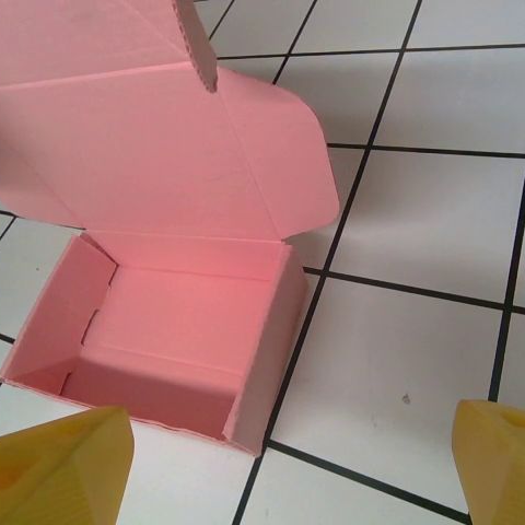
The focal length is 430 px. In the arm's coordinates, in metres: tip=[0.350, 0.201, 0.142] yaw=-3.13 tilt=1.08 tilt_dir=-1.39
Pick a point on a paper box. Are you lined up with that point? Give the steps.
Paper box: pixel (102, 123)
Going straight down, the gripper lands at: (373, 492)
Offset right in the picture ~ -0.077 m
Offset up in the picture ~ 0.125 m
Picture right, in the arm's axes = (cos(yaw), sin(yaw)) = (cos(-3.13), sin(-3.13)) = (-1.000, -0.012)
Picture up, in the arm's axes = (-sin(yaw), cos(yaw)) = (0.012, -1.000)
Move = offset right * picture right + offset up * picture up = -0.077 * (-1.000, -0.012) + 0.125 * (0.012, -1.000) = (0.079, -0.124) m
Goal = tip + move = (0.350, 0.201) + (0.079, -0.124) = (0.429, 0.077) m
Length of the move = sqrt(0.079**2 + (-0.124)**2) = 0.147 m
Lined up (within 0.02 m)? 0.147 >= 0.02, so no
